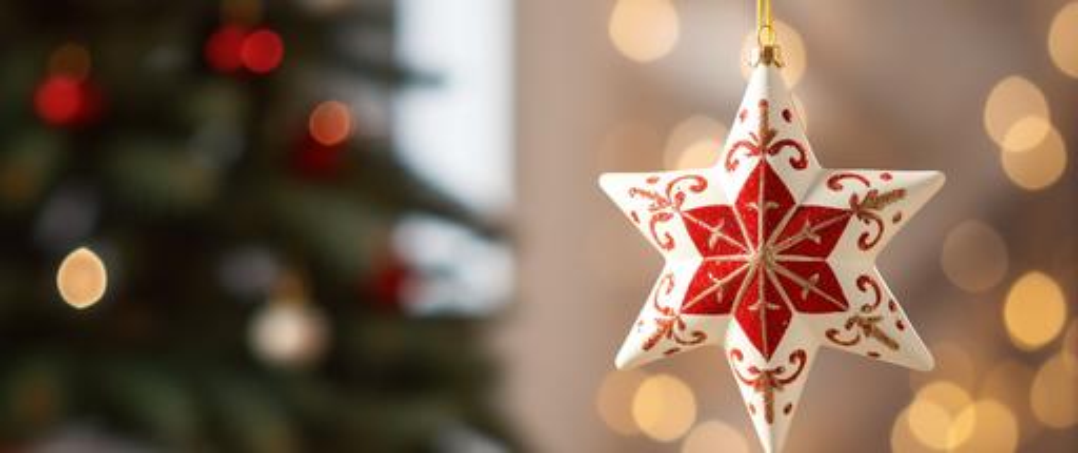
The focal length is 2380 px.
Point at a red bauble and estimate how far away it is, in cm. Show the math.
Position in the image: (245, 49)
Edge pixels: (205, 49), (283, 51)
Span in the image = √((283 - 205)² + (51 - 49)²) = 78 px
Real span ≈ 6.5 cm
Depth = focal length · real span / span in the image = 2380 · 6.5 / 78 = 198.3 cm
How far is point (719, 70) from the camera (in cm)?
222.8
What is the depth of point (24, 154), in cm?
189.0
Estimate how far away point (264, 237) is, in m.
2.009
